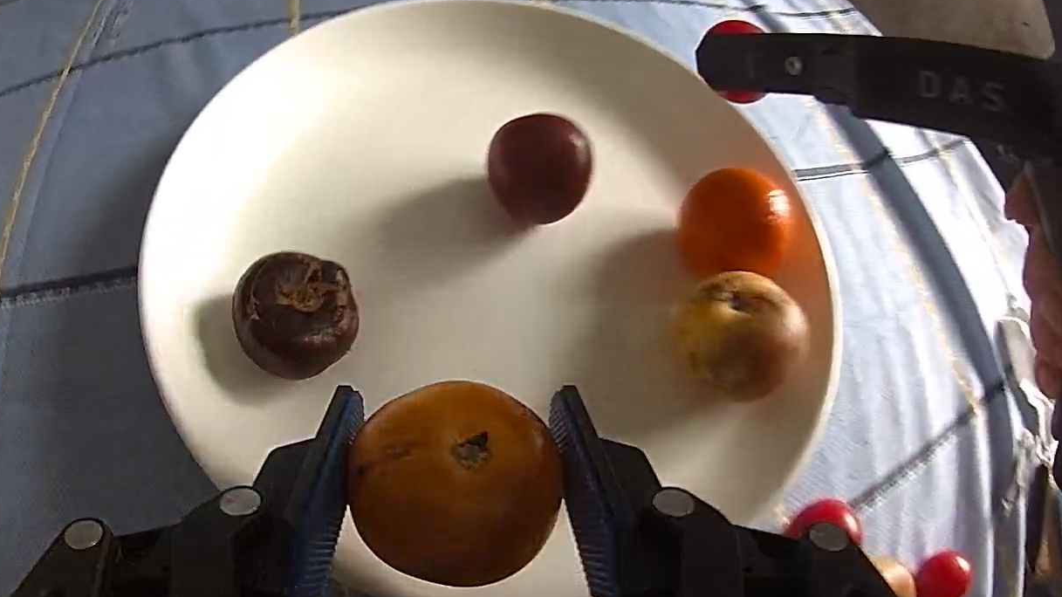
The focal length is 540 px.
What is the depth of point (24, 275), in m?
0.186
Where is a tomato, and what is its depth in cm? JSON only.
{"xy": [738, 29], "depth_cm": 14.2}
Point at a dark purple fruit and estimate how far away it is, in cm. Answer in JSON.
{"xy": [539, 168], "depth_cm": 18.0}
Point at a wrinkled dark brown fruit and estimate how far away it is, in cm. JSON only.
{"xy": [295, 314], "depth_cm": 15.5}
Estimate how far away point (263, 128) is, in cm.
20.2
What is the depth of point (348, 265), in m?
0.190
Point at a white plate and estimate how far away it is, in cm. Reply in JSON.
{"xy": [376, 87], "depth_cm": 23.0}
